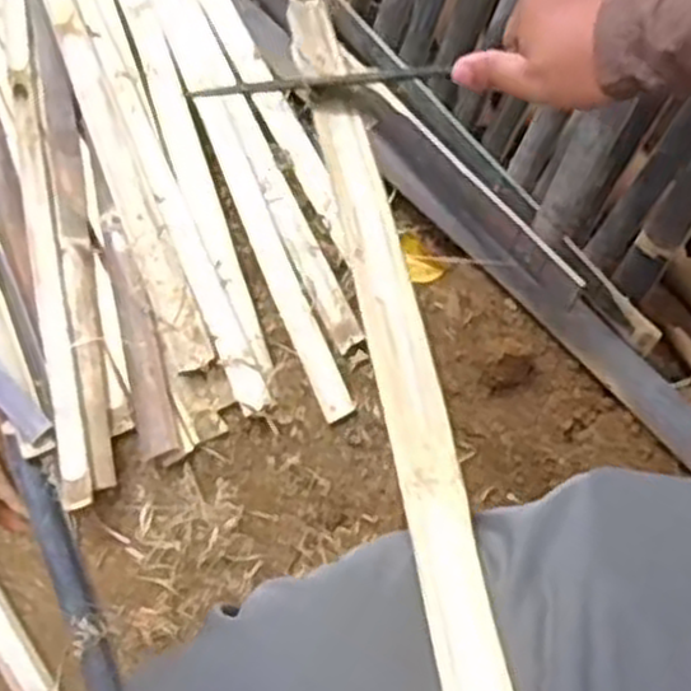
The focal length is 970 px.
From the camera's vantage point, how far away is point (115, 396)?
3.113ft

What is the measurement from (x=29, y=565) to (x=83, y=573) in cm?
5.2

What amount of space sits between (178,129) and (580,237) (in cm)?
44.5

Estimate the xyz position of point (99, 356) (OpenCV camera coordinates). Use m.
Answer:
(-0.242, 0.012, 0.955)

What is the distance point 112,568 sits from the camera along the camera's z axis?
2.948 ft

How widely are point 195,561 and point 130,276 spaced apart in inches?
11.81

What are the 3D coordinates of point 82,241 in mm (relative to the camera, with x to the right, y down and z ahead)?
(-280, -110, 1029)

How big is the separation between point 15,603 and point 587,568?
62.3cm

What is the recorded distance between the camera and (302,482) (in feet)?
3.01

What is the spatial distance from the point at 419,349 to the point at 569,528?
0.13m

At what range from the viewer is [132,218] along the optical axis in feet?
3.38

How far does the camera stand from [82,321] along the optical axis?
0.97 metres

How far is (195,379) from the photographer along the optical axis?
95.3cm

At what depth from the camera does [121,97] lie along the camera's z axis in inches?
43.10

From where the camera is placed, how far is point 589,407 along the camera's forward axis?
918 mm

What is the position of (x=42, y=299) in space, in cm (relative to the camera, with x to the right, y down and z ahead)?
(-30.7, -4.6, 98.3)

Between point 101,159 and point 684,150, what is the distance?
615mm

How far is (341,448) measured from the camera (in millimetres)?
920

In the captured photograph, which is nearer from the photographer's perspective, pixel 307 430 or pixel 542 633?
pixel 542 633
